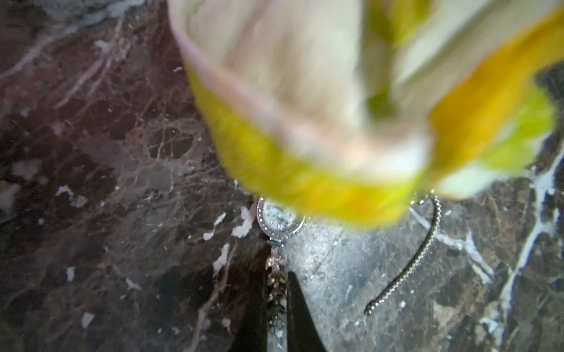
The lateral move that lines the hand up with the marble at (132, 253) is 6.6 cm to the left.
